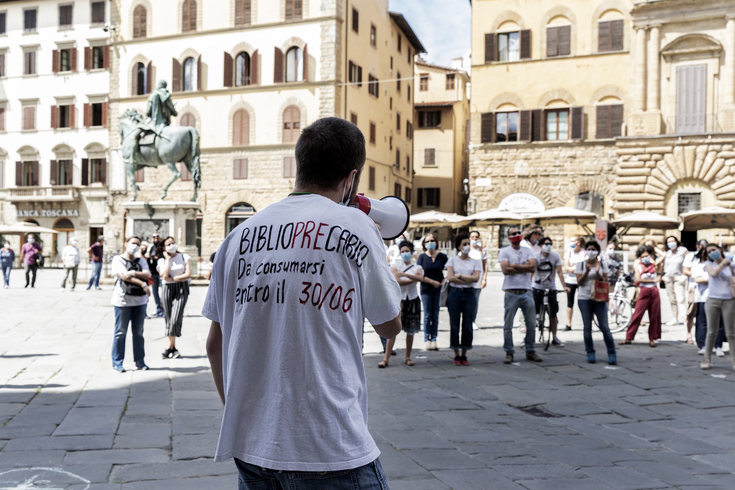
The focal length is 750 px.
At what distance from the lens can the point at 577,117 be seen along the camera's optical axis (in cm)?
3055

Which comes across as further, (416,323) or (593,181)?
(593,181)

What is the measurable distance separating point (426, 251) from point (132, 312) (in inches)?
163

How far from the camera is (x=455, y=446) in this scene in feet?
17.6

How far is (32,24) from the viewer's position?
140 ft

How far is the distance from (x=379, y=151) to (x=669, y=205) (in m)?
16.4

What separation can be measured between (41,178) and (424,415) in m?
40.4

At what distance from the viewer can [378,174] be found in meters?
40.0

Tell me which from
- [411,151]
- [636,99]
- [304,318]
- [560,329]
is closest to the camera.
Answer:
[304,318]

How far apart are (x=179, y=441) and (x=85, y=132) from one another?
128 feet

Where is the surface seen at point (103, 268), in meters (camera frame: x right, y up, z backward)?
(-10.92, -0.99, -31.09)

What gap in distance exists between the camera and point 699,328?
10445mm

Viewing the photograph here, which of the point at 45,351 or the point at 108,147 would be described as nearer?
the point at 45,351

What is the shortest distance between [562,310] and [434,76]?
1492 inches

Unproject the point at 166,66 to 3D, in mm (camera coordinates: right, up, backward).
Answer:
(-10039, 8927, -37594)

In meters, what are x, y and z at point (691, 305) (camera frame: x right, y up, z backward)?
(4.80, -0.89, -11.14)

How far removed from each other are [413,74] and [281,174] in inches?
604

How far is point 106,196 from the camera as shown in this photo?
133 ft

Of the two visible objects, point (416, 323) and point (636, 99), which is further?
point (636, 99)

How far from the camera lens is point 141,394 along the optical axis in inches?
277

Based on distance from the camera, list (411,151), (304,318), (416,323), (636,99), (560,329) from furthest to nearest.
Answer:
(411,151) > (636,99) > (560,329) > (416,323) > (304,318)

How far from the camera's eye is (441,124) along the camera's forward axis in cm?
4969

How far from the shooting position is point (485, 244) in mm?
30750
